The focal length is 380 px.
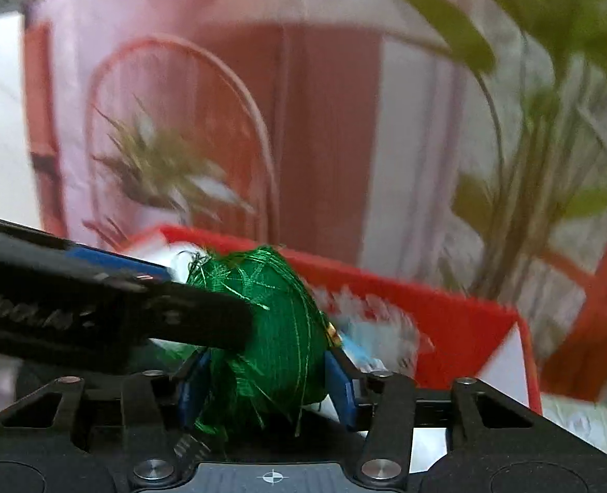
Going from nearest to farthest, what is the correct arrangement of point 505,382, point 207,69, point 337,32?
point 505,382, point 337,32, point 207,69

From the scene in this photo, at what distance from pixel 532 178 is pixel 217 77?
0.381 m

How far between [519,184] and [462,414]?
0.361 meters

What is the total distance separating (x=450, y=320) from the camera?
10.23 inches

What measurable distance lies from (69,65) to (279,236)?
0.542m

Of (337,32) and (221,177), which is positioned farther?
(221,177)

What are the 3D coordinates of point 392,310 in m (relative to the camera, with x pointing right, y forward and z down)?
(0.065, 0.274, 0.046)

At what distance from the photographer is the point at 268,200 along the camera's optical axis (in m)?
0.479

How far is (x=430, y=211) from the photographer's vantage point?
1.367 ft

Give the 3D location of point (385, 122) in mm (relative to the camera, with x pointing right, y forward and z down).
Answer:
(88, 389, -131)

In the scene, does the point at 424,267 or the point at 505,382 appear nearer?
the point at 505,382

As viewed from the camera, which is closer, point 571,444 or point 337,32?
point 571,444

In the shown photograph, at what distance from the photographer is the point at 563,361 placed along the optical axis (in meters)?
0.391

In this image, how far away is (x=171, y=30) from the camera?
1.463ft

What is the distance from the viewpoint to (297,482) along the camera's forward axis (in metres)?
0.053

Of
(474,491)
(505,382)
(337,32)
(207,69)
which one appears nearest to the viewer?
(474,491)

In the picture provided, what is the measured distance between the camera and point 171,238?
1.053ft

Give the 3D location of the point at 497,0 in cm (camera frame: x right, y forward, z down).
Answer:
(19.5, 28.6, -23.9)

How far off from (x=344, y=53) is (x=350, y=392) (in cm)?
36.4

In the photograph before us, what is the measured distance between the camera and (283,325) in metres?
0.129

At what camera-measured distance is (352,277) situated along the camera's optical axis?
27.7 cm

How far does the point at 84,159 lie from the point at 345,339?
2.040 ft

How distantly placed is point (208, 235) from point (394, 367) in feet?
0.604
